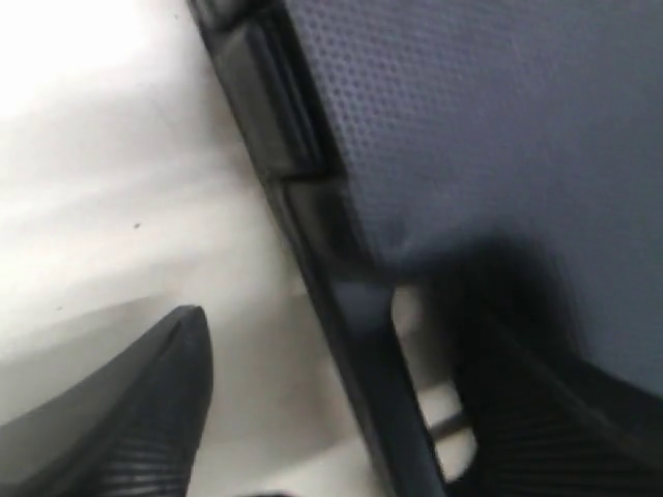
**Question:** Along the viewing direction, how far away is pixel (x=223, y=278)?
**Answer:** roughly 14.5 centimetres

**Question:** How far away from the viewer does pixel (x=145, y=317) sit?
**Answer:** roughly 13.8 centimetres

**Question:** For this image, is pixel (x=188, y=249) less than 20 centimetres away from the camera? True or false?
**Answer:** true

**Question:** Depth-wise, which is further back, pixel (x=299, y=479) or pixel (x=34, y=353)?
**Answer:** pixel (x=299, y=479)

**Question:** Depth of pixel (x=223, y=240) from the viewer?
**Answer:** roughly 14.3 centimetres

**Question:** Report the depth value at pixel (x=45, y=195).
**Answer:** roughly 12.7 centimetres

